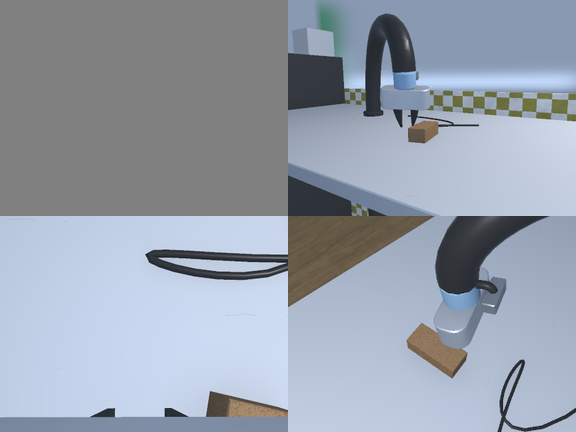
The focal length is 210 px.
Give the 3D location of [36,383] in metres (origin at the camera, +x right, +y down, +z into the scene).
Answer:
(-0.078, 0.043, 0.159)

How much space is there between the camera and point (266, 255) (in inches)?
6.65

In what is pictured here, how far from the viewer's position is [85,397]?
15.6 centimetres

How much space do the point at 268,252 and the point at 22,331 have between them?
20.8 cm

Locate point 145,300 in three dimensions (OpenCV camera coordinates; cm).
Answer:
(0.1, -1.9, 17.0)

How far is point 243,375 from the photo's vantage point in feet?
0.517

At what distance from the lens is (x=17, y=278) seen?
0.572 ft

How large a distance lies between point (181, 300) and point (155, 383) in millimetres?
66

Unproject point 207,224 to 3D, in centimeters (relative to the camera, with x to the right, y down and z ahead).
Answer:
(5.4, -8.6, 18.2)

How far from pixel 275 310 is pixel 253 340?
3.0 centimetres

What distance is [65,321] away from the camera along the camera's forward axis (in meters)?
0.167

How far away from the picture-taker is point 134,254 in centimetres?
17.7

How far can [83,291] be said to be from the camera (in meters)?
0.172

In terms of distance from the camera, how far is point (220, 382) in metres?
0.157

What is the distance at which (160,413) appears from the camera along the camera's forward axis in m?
0.153

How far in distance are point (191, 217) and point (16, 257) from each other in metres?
0.151
